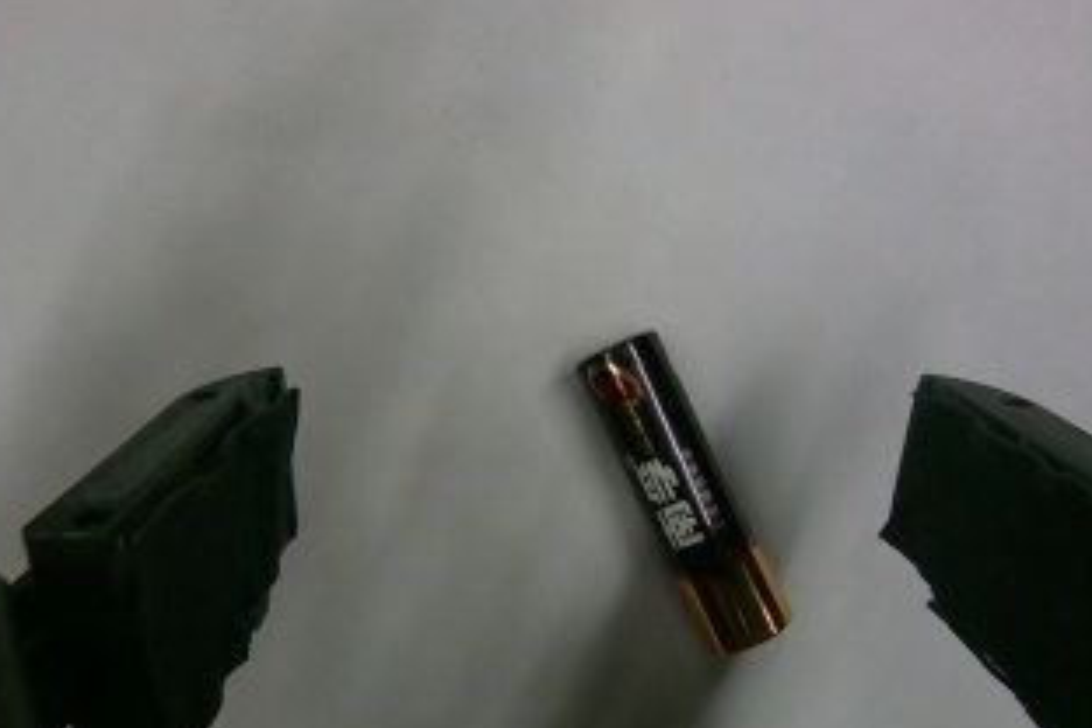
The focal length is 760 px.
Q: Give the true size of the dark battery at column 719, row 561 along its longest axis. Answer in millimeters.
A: 48
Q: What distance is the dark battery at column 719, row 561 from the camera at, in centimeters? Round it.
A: 11
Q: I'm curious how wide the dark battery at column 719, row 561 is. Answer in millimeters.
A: 12
